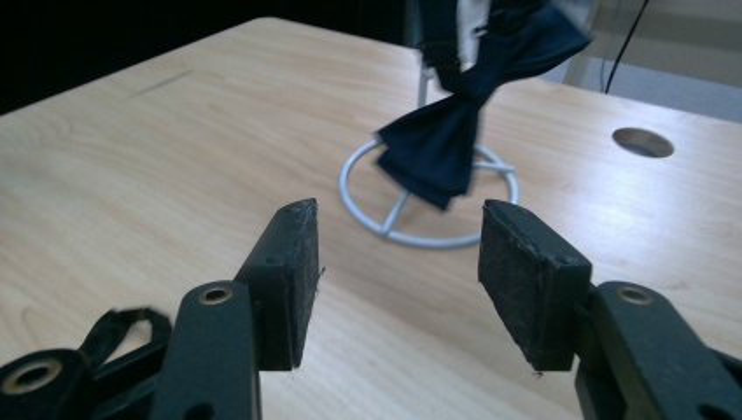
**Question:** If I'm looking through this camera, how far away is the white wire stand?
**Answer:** Around 32.0 cm.

